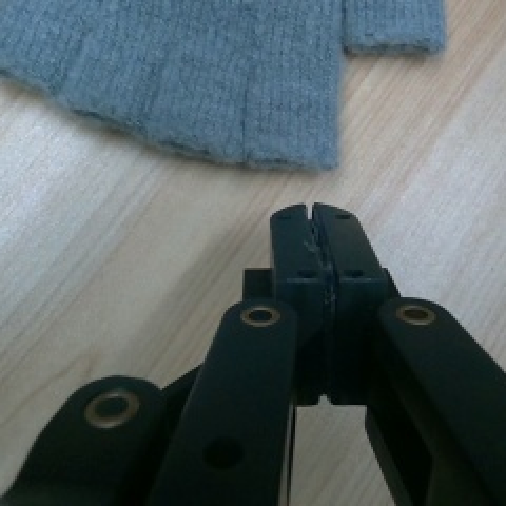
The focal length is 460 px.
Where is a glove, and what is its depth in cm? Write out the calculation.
Pixel: (207, 74)
Endpoints: (28, 84), (338, 84)
Apparent size = 338 - 28 = 310 px
Physical size ≈ 8.0 cm
Distance = focal length · physical size / apparent size = 460 · 8.0 / 310 = 11.9 cm
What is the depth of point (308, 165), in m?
0.123
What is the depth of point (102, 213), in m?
0.117
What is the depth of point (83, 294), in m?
0.114
